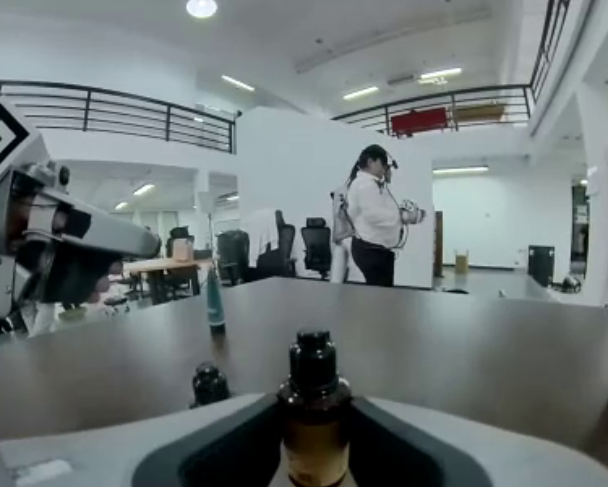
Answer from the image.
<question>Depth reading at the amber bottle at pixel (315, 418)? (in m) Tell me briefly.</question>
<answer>0.08 metres from the camera.</answer>
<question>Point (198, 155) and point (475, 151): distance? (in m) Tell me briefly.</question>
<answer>approx 5.23 metres</answer>
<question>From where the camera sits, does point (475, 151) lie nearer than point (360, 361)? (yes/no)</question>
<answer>no</answer>
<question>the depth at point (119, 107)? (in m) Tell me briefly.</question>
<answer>Close to 3.56 metres.</answer>
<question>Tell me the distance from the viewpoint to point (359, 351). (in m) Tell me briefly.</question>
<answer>0.28 metres.</answer>
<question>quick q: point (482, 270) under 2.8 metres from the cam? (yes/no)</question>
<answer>no</answer>
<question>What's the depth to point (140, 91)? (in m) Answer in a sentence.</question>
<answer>I'd estimate 3.86 metres.</answer>
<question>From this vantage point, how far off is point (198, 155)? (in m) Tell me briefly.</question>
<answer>About 4.61 metres from the camera.</answer>
